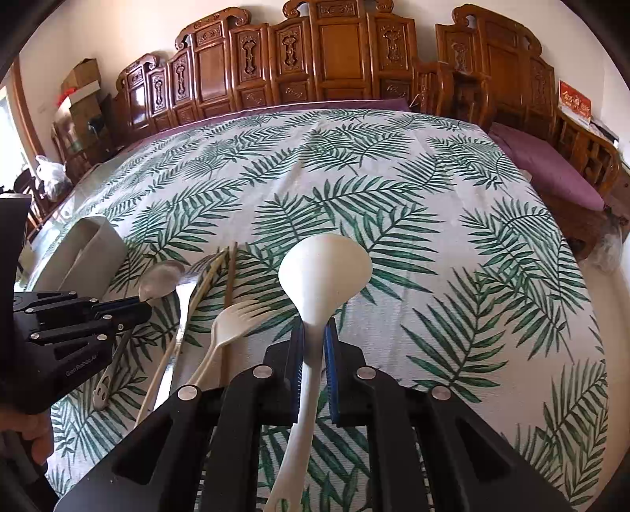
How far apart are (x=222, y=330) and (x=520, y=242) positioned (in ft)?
0.894

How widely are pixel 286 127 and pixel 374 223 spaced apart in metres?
0.323

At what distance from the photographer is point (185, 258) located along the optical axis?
21.1 centimetres

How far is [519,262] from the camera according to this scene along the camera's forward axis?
0.536 feet

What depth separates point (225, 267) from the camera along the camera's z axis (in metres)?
0.197

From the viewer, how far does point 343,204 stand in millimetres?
232

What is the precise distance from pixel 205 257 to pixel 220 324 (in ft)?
0.297

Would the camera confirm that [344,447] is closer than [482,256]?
Yes

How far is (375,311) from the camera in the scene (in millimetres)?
157

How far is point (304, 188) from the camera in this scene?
258mm

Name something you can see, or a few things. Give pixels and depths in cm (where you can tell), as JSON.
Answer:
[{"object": "tablecloth", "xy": [354, 158], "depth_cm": 29.5}, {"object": "purple cushion", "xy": [547, 166]}, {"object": "white plastic ladle-like spoon", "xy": [325, 268], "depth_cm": 12.8}]

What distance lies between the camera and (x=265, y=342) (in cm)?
15.1

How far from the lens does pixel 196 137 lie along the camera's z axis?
0.480m

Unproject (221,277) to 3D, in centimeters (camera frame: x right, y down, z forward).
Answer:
(-7.6, 0.9, 19.1)

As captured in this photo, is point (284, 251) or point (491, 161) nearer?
point (284, 251)

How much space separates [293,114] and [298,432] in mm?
551

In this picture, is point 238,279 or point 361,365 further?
point 238,279

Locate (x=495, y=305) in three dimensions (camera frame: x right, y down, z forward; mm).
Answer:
(137, 29, 144)
